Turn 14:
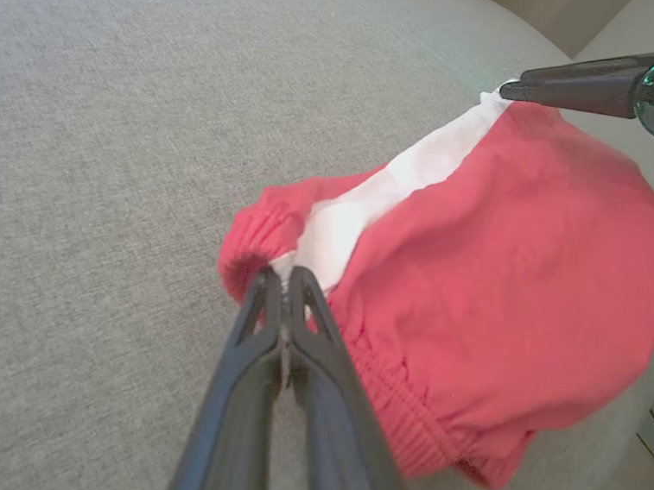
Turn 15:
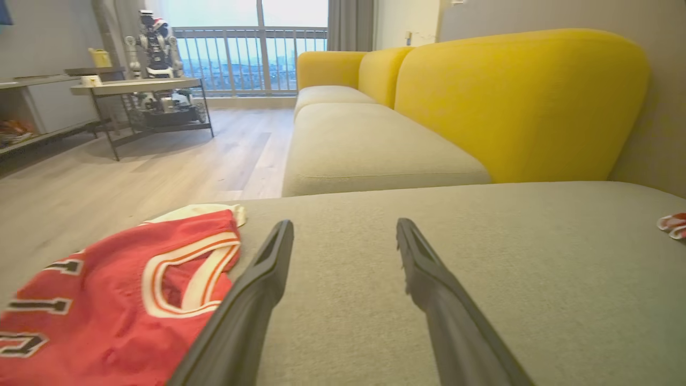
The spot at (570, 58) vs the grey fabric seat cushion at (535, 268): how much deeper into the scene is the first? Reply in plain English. 274 mm farther.
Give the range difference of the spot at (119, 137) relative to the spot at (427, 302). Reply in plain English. Just about 2058 mm.
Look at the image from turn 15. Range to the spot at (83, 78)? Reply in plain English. It's about 1554 mm away.
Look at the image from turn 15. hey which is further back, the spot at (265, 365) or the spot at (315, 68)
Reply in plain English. Looks like the spot at (315, 68).
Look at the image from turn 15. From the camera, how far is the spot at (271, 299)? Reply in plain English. Somewhere near 77 mm.
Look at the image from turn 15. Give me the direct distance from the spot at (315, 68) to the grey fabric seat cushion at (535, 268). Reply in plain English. It's about 2855 mm.
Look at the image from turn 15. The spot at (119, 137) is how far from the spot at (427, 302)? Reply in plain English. Close to 2878 mm.
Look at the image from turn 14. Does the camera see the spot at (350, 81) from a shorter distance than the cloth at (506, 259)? nope
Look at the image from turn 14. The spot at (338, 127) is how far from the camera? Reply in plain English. 244 mm.
